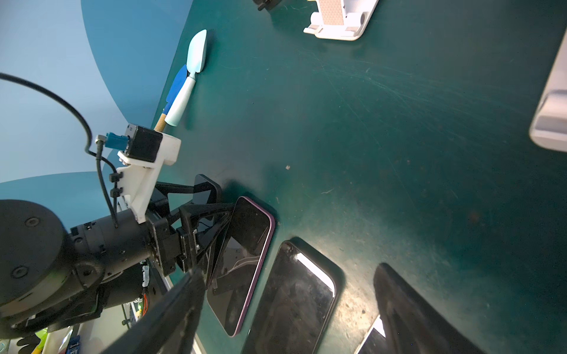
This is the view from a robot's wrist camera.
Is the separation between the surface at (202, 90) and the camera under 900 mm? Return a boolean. True
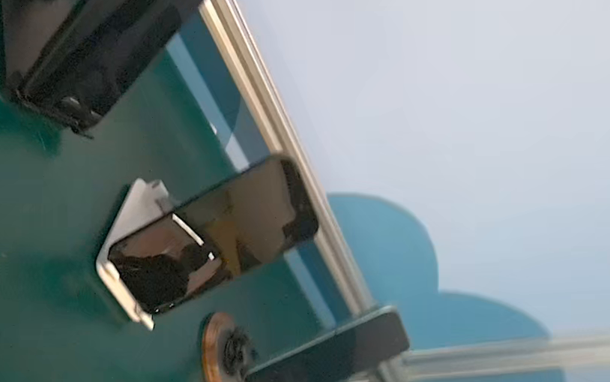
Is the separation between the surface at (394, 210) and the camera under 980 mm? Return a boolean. True
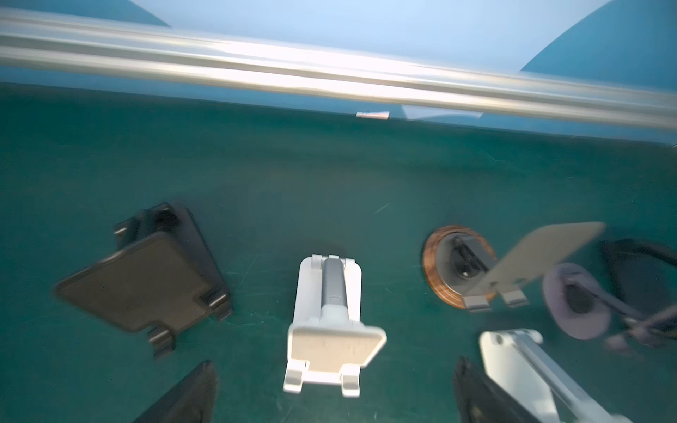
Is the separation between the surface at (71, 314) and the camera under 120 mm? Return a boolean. False
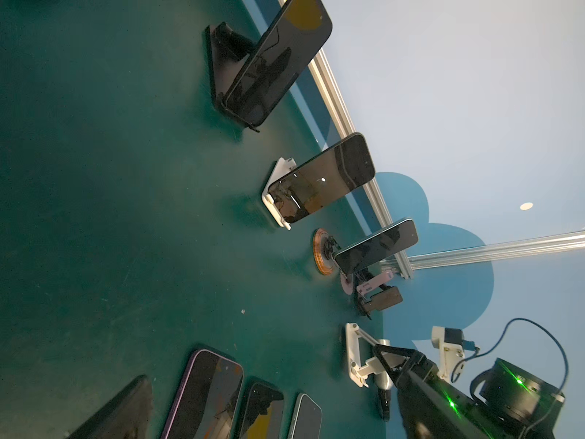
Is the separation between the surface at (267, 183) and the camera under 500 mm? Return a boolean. True
